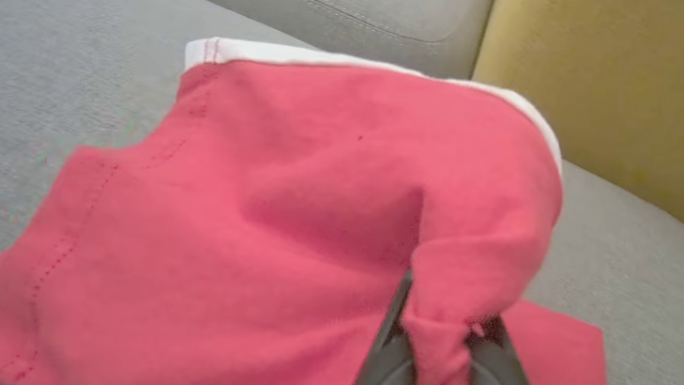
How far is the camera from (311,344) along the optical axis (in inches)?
3.96

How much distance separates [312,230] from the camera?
0.12 m

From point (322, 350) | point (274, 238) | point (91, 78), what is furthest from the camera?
point (91, 78)

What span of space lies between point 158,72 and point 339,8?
0.23 meters

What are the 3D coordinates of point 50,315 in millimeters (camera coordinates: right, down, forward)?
(-74, 32, 132)

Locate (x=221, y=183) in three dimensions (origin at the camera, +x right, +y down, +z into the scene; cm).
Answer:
(-3.3, -0.2, 14.4)

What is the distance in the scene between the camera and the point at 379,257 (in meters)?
0.11

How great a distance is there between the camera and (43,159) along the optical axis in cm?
22.1

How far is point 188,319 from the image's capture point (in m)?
0.11

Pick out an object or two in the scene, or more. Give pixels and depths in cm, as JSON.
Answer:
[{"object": "red garment", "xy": [260, 239], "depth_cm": 12.5}]

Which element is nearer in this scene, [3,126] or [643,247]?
[3,126]

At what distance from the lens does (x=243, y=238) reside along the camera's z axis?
0.12 metres

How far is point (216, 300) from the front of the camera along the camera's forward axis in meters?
0.11

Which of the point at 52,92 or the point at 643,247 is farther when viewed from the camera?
the point at 643,247

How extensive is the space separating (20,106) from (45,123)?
0.047 feet

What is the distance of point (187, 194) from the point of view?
139mm

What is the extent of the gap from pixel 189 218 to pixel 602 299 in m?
0.23
